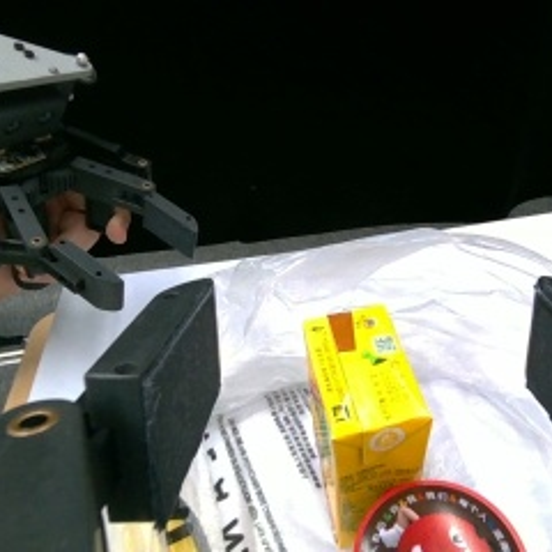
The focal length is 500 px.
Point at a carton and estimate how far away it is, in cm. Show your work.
Position in the image: (366, 403)
Opposite edges: (327, 430), (432, 414)
Size in the image = √((432 − 327)² + (430 − 414)²) = 106 px
Actual size ≈ 4.1 cm
Depth = focal length × actual size ÷ size in the image = 500 × 4.1 ÷ 106 = 19.3 cm
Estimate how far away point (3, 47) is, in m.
0.255
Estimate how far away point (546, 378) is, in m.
0.094
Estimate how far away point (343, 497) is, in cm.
21.5
